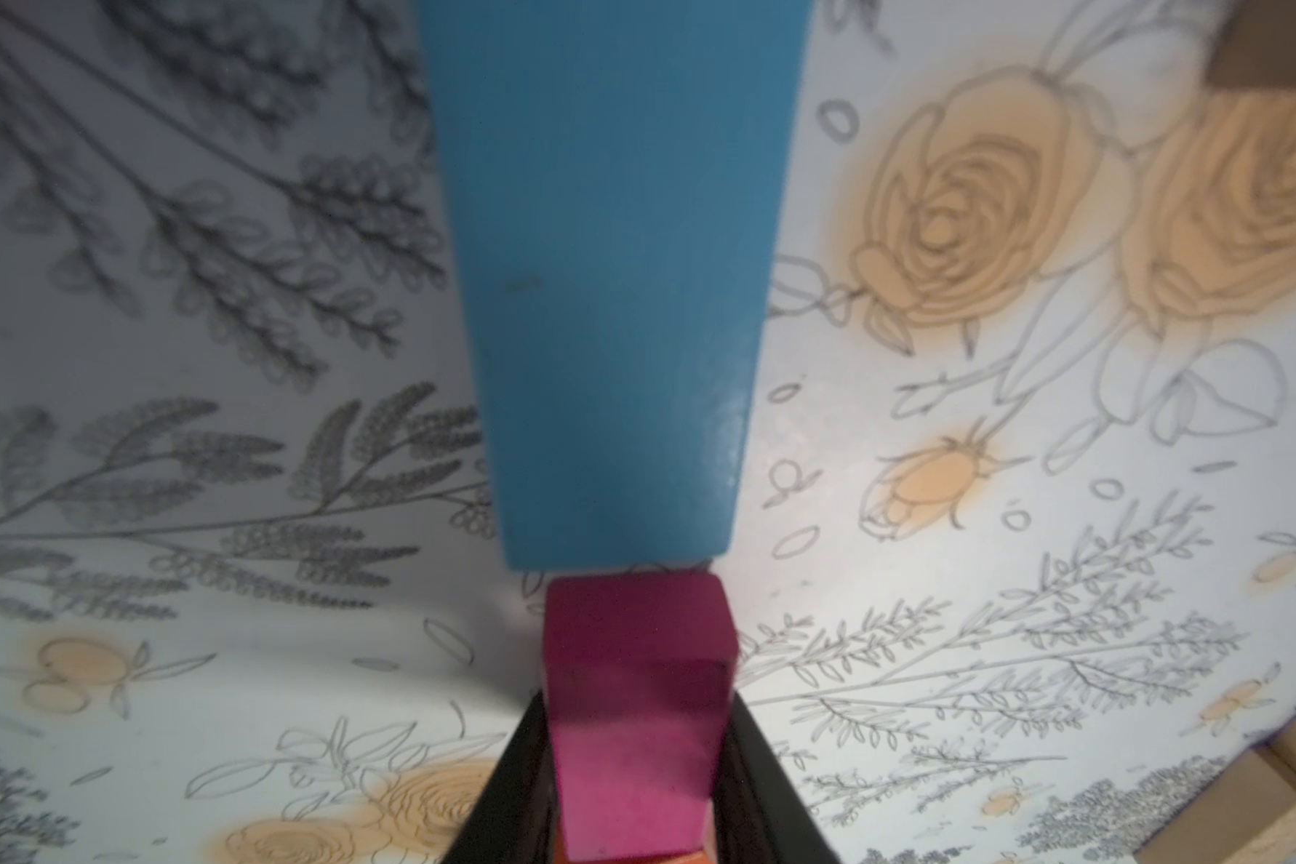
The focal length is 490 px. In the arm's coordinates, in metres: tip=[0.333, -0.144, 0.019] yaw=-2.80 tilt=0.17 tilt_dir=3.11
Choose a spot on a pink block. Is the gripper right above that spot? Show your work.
Pink block: at (619, 783)
Going straight down, the gripper lands at: (629, 710)
Gap right in the image ≈ -0.003 m
Gap up in the image ≈ 0.002 m
Image right, in the arm's axes = (cos(yaw), sin(yaw)) = (cos(-2.80), sin(-2.80)) = (-0.942, -0.335)
Image up, in the arm's axes = (-sin(yaw), cos(yaw)) = (0.335, -0.942)
Move = gap right * image right + gap up * image up = -0.003 * (-0.942, -0.335) + 0.002 * (0.335, -0.942) = (0.003, -0.001) m
Goal = tip + move = (0.333, -0.144) + (0.003, -0.001) = (0.336, -0.145) m
Length of the move = sqrt(0.003^2 + (-0.001)^2) = 0.003 m
Lined up (within 0.02 m)? 0.003 < 0.02, so yes
